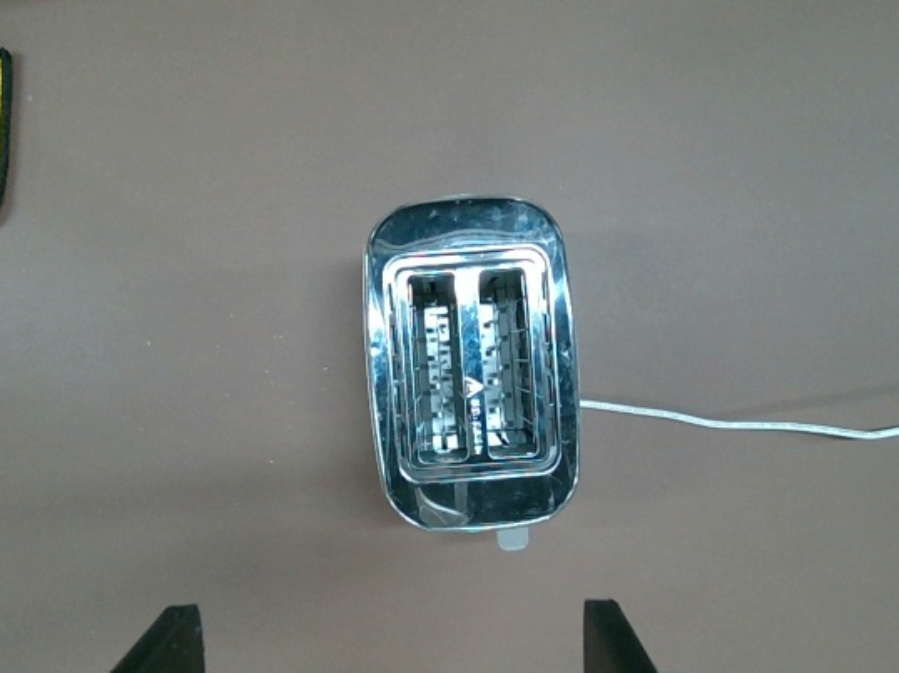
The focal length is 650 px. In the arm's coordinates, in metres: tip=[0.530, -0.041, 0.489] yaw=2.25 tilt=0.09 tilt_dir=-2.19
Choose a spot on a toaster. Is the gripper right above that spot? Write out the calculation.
Toaster: at (472, 384)
Spot straight below the gripper: (430, 443)
Error right in the image ≈ 0.033 m
Error up in the image ≈ 0.047 m
Image right, in the arm's axes = (cos(yaw), sin(yaw)) = (cos(2.25), sin(2.25)) = (-0.628, 0.778)
Image up, in the arm's axes = (-sin(yaw), cos(yaw)) = (-0.778, -0.628)
Move = error right × image right + error up × image up = 0.033 × (-0.628, 0.778) + 0.047 × (-0.778, -0.628) = (-0.057, -0.004) m
Target = tip + move = (0.530, -0.041) + (-0.057, -0.004) = (0.473, -0.045) m
Distance to move = √((-0.057)² + (-0.004)²) = 0.057 m
Lined up (within 0.02 m)? 0.057 ≥ 0.02, so no
